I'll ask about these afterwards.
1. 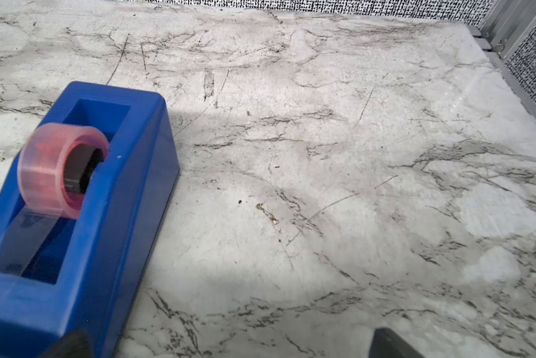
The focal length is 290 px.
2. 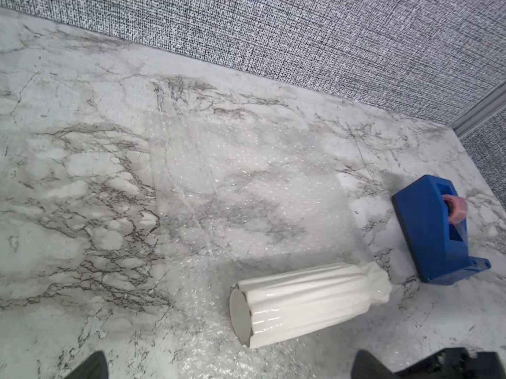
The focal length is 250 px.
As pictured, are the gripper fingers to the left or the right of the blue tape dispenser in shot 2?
left
